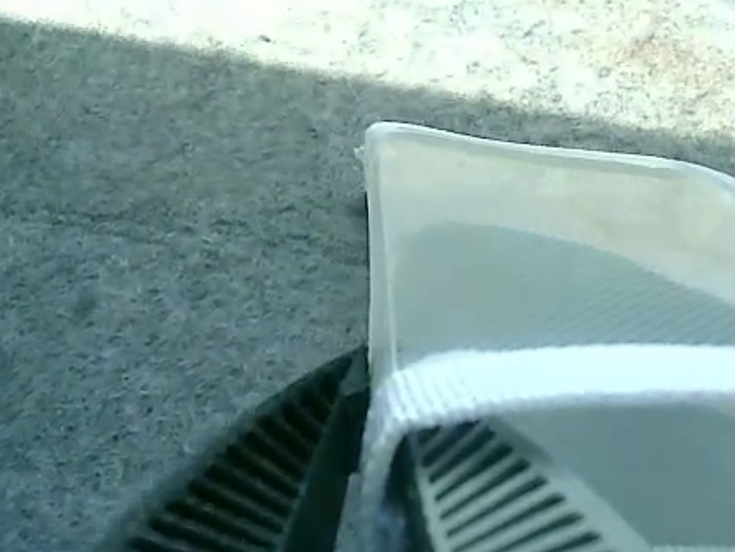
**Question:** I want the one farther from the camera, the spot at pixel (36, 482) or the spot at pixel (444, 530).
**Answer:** The spot at pixel (36, 482).

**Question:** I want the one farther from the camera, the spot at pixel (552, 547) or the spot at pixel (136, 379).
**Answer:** The spot at pixel (136, 379).

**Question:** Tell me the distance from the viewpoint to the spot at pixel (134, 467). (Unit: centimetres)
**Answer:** 28 cm.

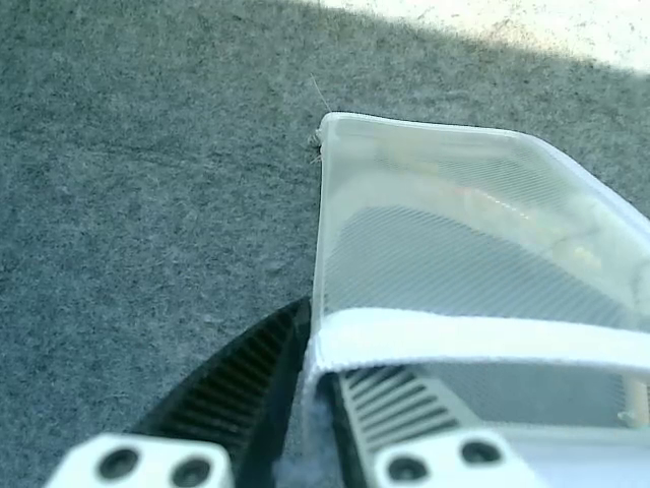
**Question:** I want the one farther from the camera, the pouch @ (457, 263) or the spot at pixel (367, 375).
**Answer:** The pouch @ (457, 263).

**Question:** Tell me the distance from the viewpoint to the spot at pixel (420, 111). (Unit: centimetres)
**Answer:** 28 cm.

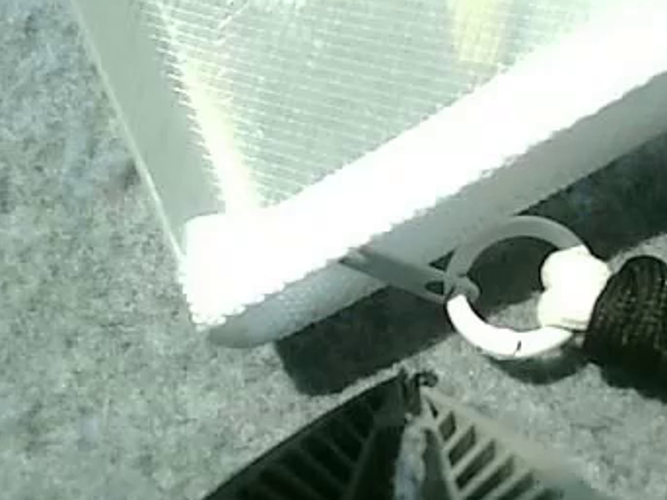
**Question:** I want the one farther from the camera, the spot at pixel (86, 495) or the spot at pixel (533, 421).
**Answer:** The spot at pixel (86, 495).

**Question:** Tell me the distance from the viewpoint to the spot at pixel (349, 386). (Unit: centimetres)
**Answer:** 14 cm.

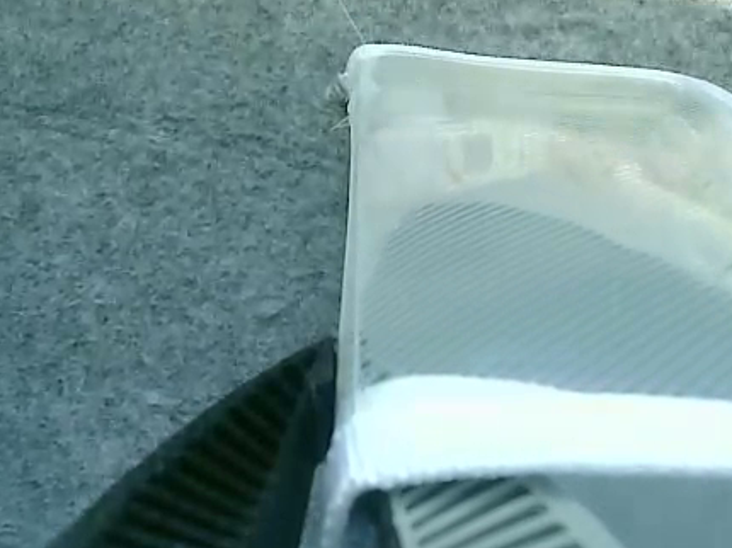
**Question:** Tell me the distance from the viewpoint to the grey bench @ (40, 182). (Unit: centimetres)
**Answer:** 28 cm.

